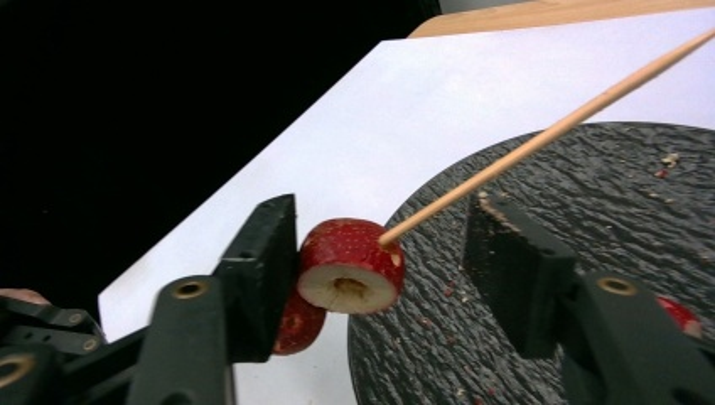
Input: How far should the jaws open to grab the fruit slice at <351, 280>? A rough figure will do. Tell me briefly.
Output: It measures about 1 inch.
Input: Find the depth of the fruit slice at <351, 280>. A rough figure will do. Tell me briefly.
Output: About 4 inches.
